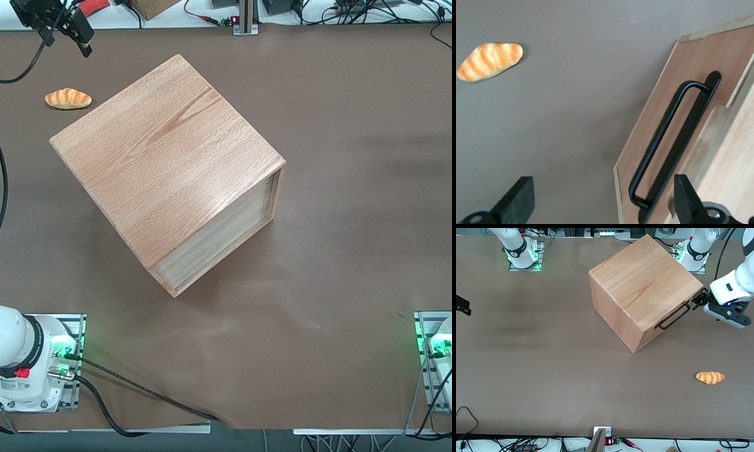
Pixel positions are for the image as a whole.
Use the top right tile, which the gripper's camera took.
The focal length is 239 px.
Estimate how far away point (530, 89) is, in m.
0.512
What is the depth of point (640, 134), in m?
0.473
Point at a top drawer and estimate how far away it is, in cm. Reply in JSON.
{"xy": [729, 51], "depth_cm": 27.5}
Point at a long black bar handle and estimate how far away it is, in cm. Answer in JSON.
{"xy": [658, 138], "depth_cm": 27.1}
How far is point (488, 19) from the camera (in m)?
0.486
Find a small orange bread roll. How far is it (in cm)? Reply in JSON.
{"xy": [490, 60], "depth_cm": 46.6}
